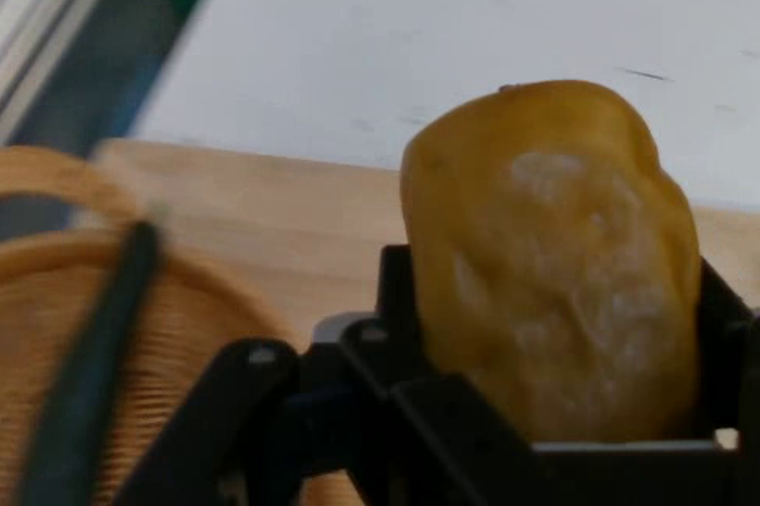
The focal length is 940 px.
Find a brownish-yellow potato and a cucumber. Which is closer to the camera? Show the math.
Brownish-yellow potato: pixel (552, 232), depth ~ 14.1 cm
Cucumber: pixel (65, 451), depth ~ 38.9 cm
Compare the depths: 14.1 < 38.9
Answer: brownish-yellow potato
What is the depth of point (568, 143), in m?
0.15
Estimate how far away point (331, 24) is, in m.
0.63
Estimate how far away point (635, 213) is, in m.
0.14
